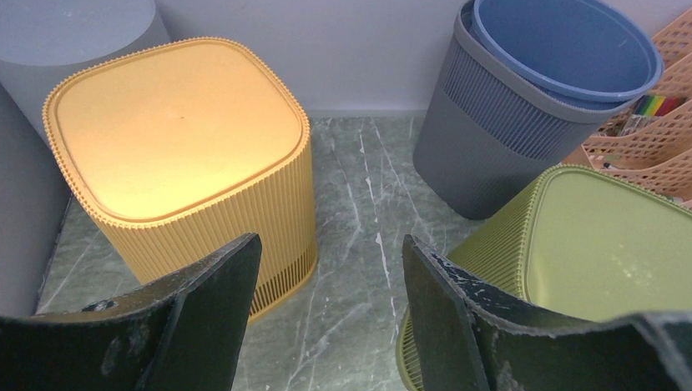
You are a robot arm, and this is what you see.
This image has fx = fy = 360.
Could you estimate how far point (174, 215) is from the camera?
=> 0.273 m.
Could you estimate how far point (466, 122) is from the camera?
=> 0.524 m.
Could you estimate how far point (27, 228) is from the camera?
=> 0.509 m.
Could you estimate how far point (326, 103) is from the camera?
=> 0.757 m.
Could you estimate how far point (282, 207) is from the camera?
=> 0.349 m.
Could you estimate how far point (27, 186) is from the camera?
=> 0.516 m.
